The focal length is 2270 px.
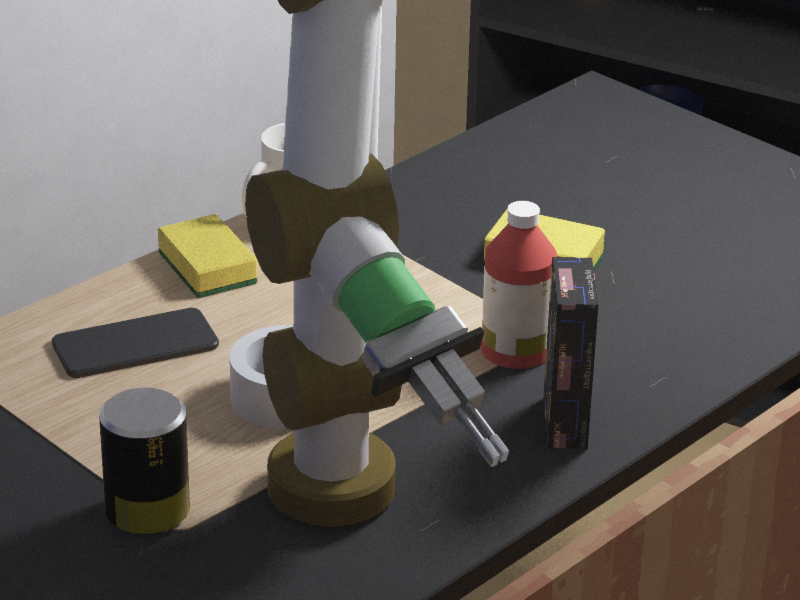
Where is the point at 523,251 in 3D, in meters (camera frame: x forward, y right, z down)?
(2.144, 0.117, -0.046)

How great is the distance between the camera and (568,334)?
2027 millimetres

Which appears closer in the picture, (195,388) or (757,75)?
(195,388)

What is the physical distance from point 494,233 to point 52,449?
54.1cm

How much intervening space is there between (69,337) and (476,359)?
39.8cm

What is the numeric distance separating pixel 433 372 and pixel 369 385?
0.816 ft

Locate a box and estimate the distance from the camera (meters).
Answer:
(570,352), 2.037 meters

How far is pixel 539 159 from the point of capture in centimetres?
256.9

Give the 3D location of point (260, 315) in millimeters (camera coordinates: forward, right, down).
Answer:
(2275, -140, 16)

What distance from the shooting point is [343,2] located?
1.714 metres

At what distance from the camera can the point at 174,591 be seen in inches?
75.13

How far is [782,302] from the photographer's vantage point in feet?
7.604

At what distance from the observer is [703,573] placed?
6.317ft

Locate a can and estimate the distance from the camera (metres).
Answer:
(145, 461), 1.923 metres

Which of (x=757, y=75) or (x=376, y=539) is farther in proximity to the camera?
(x=757, y=75)

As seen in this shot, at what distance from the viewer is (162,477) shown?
1938mm

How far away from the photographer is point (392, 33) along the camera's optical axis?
3003mm

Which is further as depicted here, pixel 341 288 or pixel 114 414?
pixel 114 414

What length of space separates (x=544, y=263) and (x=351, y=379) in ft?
1.006
